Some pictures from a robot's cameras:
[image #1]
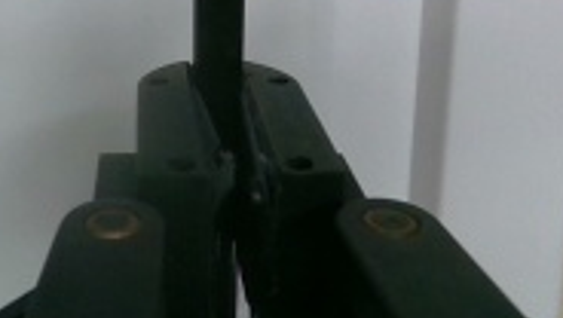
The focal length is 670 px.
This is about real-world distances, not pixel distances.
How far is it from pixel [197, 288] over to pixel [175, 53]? About 98 millimeters apart.
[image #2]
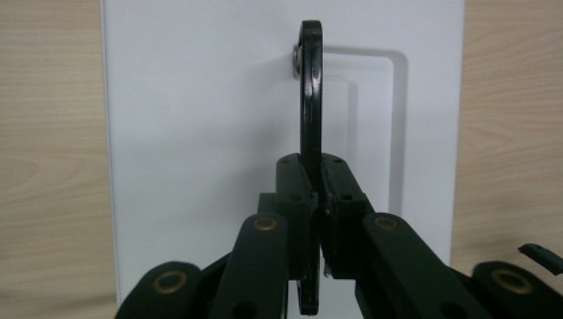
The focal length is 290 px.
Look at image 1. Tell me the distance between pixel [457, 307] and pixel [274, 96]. 43 millimeters or so.
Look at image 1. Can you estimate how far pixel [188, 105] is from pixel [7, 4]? My estimate is 86 millimeters.
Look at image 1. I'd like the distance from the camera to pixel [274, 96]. Roughly 100 millimeters from the viewpoint.
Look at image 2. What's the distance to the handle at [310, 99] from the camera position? Roughly 95 millimeters from the viewpoint.
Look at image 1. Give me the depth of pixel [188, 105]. Approximately 94 millimeters.
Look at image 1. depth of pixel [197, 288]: About 82 millimeters.
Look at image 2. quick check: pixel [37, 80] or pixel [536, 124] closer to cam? Pixel [37, 80], I think.
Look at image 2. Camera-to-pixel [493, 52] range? Maybe 344 millimeters.
